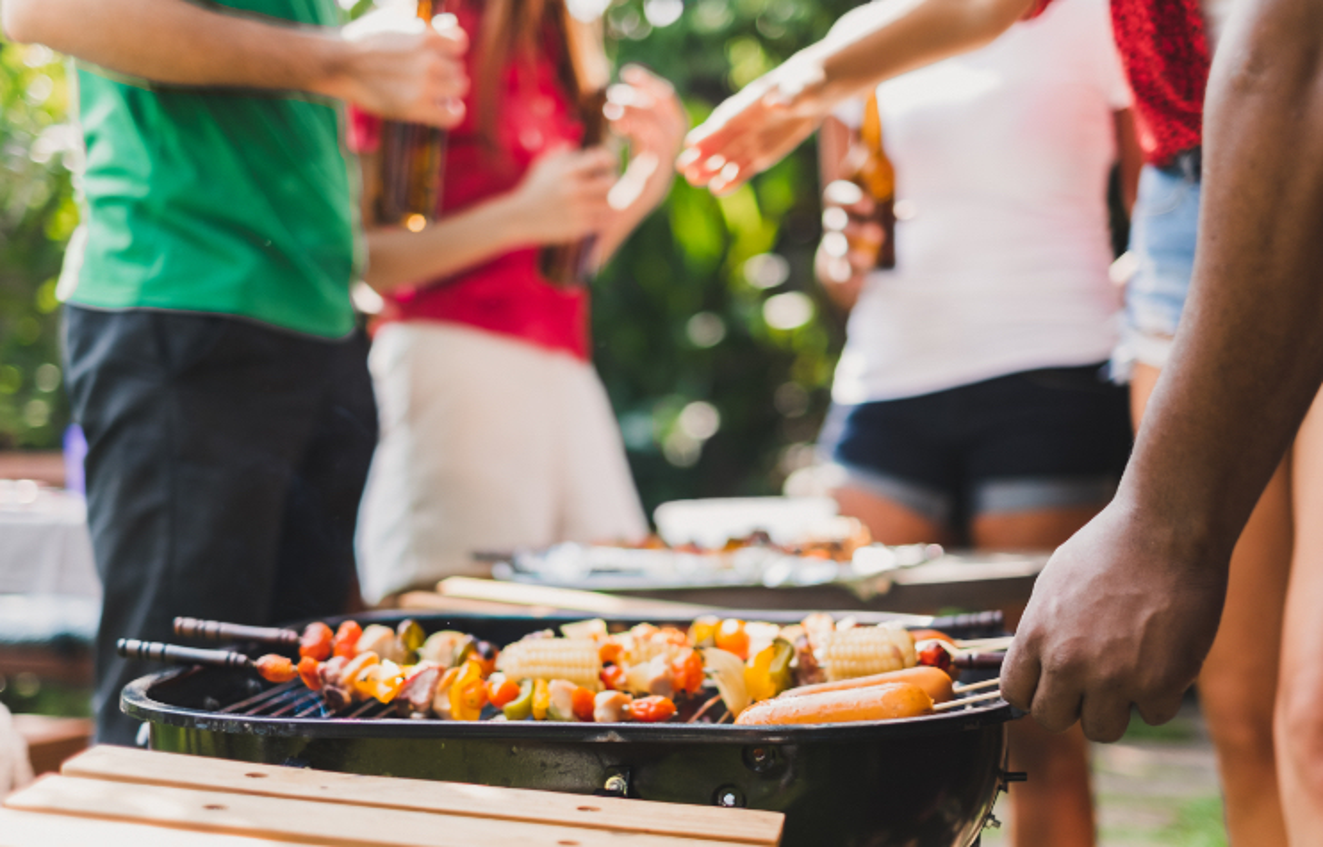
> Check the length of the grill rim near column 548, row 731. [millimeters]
about 459 mm
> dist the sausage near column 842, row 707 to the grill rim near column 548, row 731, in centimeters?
about 16 cm
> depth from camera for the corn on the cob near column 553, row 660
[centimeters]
about 96 cm
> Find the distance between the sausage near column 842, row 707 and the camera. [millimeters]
about 839 mm
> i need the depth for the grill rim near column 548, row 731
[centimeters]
about 80 cm
